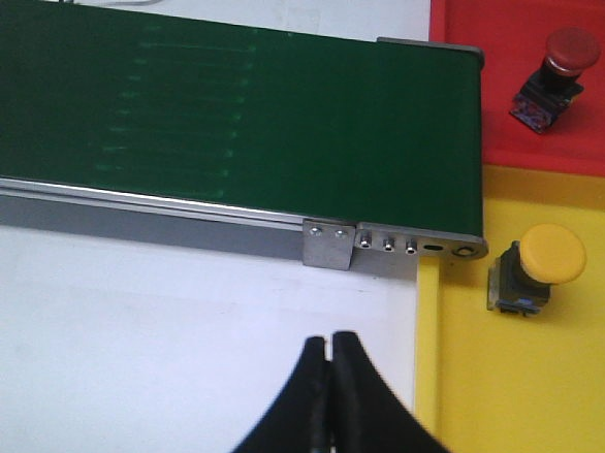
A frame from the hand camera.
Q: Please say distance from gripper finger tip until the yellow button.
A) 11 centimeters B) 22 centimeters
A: B) 22 centimeters
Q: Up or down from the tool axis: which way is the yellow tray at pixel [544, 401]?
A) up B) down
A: B) down
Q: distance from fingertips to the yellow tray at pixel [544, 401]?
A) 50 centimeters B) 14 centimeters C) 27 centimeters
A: C) 27 centimeters
